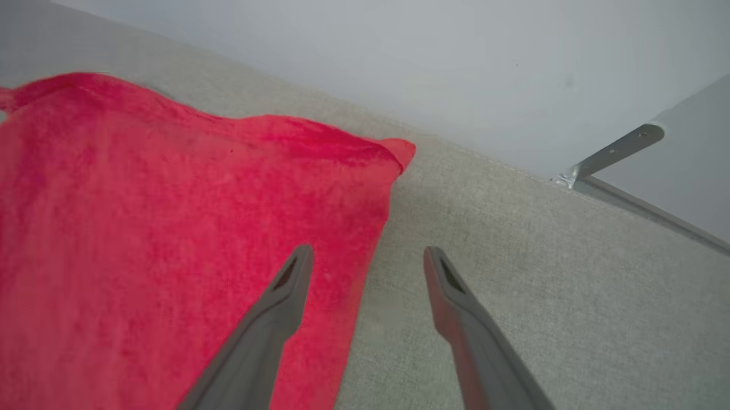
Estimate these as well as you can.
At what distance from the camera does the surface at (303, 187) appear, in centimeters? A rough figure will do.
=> around 22 centimeters
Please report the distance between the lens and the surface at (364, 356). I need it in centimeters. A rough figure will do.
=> around 19 centimeters
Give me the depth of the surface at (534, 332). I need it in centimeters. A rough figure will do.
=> around 21 centimeters
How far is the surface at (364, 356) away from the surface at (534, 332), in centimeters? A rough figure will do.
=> around 13 centimeters
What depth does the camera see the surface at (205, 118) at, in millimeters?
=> around 234 millimeters
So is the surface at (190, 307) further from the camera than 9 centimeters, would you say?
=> yes
